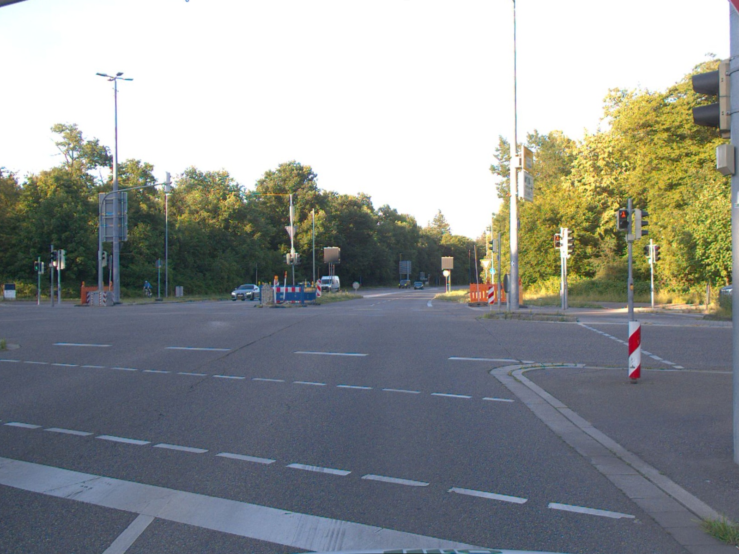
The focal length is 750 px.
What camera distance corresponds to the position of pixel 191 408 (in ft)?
28.2

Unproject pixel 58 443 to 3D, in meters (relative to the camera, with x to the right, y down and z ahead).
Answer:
(-2.78, 1.43, 6.82)

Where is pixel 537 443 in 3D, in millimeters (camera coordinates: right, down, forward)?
(1529, 1440, 6717)

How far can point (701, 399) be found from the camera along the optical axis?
8685 millimetres

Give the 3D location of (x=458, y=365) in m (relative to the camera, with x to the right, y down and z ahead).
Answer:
(1.46, 1.38, 12.13)

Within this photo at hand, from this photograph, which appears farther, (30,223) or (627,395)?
(30,223)

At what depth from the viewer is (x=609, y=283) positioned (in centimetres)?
4858

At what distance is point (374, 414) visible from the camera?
320 inches

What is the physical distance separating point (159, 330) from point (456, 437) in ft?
49.4

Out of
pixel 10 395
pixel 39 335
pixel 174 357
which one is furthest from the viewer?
pixel 39 335

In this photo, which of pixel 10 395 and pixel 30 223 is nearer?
pixel 10 395

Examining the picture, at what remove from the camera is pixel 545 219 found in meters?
61.3

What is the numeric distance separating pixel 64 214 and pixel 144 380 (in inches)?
2356

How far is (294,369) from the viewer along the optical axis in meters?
11.8

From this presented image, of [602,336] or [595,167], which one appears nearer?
[602,336]

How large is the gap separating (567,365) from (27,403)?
7.90 meters

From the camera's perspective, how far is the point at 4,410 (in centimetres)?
859

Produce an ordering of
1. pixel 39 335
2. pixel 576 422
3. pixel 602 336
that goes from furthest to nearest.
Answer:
pixel 39 335
pixel 602 336
pixel 576 422

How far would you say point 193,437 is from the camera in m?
6.99

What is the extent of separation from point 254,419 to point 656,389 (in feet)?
17.1

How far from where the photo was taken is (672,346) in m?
14.4

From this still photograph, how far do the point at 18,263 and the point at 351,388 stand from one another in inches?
2544

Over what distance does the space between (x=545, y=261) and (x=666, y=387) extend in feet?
165
